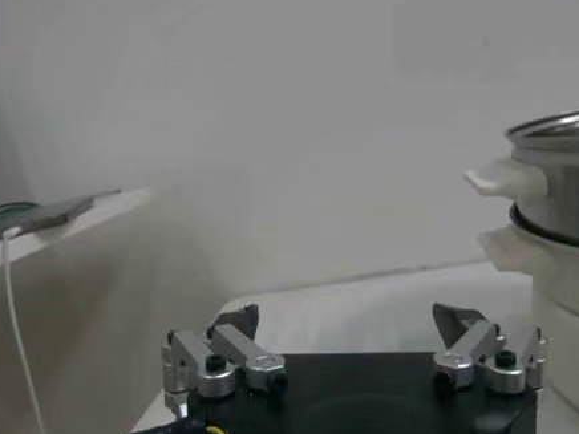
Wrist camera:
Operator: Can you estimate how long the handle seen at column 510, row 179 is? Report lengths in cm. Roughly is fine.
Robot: It's 6 cm long.
